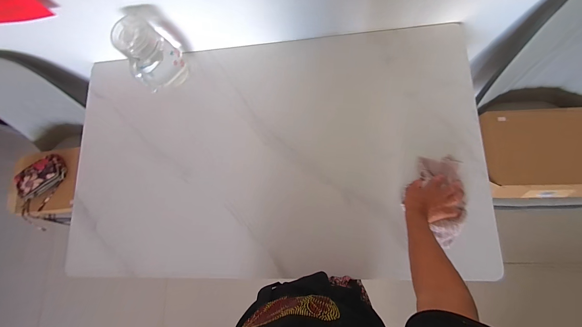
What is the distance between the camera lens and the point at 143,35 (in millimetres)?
629

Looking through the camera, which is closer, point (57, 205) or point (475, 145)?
point (475, 145)

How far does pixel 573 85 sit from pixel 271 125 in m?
1.047

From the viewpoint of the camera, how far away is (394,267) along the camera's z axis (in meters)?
0.627

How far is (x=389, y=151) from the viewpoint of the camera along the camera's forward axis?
69.6 centimetres

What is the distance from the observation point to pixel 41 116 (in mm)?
1072

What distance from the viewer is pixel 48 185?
3.468ft

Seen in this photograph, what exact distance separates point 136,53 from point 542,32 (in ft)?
3.519

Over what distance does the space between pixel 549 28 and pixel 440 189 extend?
0.548m

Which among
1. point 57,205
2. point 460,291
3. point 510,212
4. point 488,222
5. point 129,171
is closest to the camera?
point 460,291

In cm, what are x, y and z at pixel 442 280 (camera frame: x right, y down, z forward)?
(25.9, 20.1, 42.4)

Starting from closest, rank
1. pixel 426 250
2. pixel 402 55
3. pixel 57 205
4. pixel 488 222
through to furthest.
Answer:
pixel 426 250
pixel 488 222
pixel 402 55
pixel 57 205

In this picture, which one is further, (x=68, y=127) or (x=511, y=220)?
(x=511, y=220)

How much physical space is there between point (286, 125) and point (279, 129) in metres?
0.023

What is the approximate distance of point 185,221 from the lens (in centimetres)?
77.9

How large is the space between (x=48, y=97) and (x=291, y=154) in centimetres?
114.4

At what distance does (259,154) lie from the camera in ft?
2.397

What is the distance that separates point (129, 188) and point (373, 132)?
0.778 metres

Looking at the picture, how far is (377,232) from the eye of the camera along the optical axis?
2.155 ft

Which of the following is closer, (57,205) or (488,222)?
(488,222)

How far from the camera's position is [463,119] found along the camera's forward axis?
0.660 meters

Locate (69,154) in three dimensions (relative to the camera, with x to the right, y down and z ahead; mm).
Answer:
(-1035, -40, 1158)

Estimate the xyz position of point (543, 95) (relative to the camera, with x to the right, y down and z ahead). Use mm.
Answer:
(930, -252, 911)
